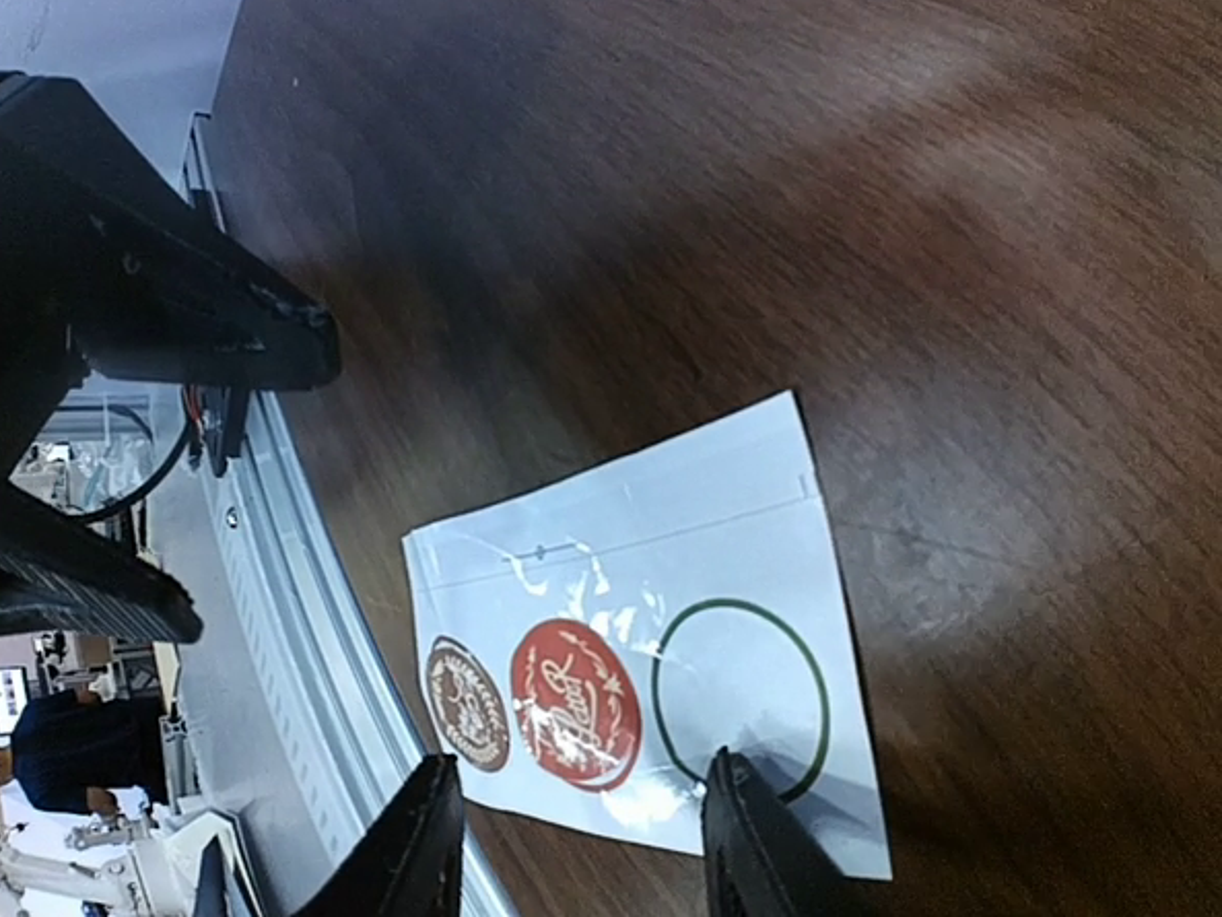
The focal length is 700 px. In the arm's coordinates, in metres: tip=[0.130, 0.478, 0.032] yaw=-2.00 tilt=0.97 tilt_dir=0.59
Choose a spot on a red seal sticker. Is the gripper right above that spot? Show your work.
Red seal sticker: pixel (573, 695)
Going straight down, the gripper lands at: (659, 761)
Offset right in the picture ≈ -0.021 m
Offset up in the picture ≈ 0.006 m
Picture right, in the arm's axes = (cos(yaw), sin(yaw)) = (cos(-2.00), sin(-2.00)) = (-0.416, -0.909)
Picture up, in the arm's axes = (-sin(yaw), cos(yaw)) = (0.909, -0.416)
Move = offset right × picture right + offset up × picture up = -0.021 × (-0.416, -0.909) + 0.006 × (0.909, -0.416) = (0.014, 0.017) m
Goal = tip + move = (0.130, 0.478) + (0.014, 0.017) = (0.144, 0.495) m
Distance to move = √(0.014² + 0.017²) = 0.022 m
Lined up (within 0.02 m)? 0.022 ≥ 0.02, so no
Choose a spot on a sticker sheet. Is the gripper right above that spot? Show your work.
Sticker sheet: pixel (637, 617)
Going straight down, the gripper lands at: (659, 761)
Offset right in the picture ≈ -0.005 m
Offset up in the picture ≈ 0.023 m
Picture right, in the arm's axes = (cos(yaw), sin(yaw)) = (cos(-2.00), sin(-2.00)) = (-0.416, -0.909)
Picture up, in the arm's axes = (-sin(yaw), cos(yaw)) = (0.909, -0.416)
Move = offset right × picture right + offset up × picture up = -0.005 × (-0.416, -0.909) + 0.023 × (0.909, -0.416) = (0.023, -0.005) m
Goal = tip + move = (0.130, 0.478) + (0.023, -0.005) = (0.153, 0.473) m
Distance to move = √(0.023² + (-0.005)²) = 0.024 m
Lined up (within 0.02 m)? 0.024 ≥ 0.02, so no
